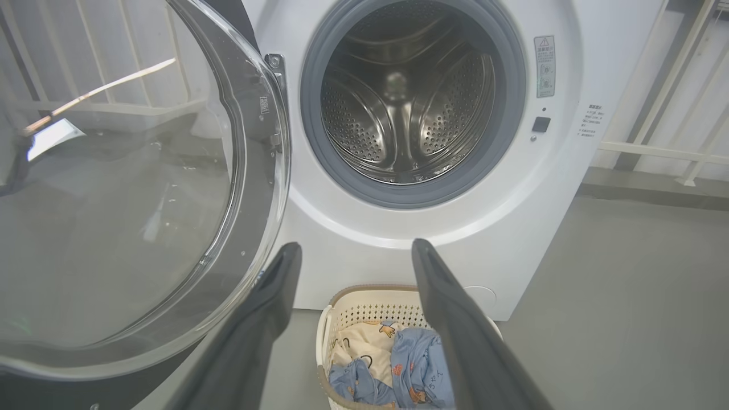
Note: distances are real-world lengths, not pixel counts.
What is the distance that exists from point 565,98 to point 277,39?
39.8 centimetres

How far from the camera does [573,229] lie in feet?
3.18

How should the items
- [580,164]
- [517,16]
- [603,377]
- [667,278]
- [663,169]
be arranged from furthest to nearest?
1. [663,169]
2. [667,278]
3. [603,377]
4. [580,164]
5. [517,16]

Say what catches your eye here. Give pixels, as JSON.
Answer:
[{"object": "door", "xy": [131, 188]}]

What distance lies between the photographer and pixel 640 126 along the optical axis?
3.797 feet

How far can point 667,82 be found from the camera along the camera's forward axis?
1021 millimetres

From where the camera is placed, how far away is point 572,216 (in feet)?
3.40

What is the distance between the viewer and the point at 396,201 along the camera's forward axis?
497 millimetres

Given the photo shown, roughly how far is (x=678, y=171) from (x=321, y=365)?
1.67m

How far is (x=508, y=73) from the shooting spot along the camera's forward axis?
1.229 ft

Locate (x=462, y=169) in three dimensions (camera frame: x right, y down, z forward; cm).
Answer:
(16.4, -4.3, 46.7)

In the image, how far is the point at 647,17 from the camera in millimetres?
318

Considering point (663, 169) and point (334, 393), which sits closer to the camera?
point (334, 393)

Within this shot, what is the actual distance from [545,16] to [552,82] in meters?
0.08

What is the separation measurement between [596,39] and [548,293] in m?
0.61

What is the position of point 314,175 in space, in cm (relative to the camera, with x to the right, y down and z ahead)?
(-7.9, -3.4, 47.0)

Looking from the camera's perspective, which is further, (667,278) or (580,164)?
(667,278)

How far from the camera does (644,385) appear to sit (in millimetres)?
511
